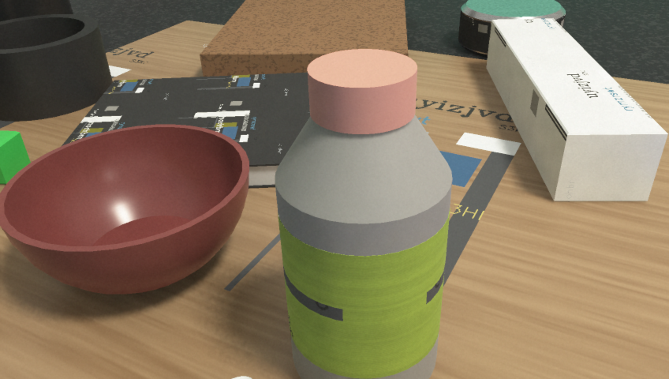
the bowl at pixel (128, 206) distance from lens - 28 cm
3D dist the bowl at pixel (128, 206) to the bottle at pixel (364, 223) - 17 cm
the box at pixel (573, 114) distance to camera - 29 cm
the spot at pixel (537, 1) depth value - 49 cm
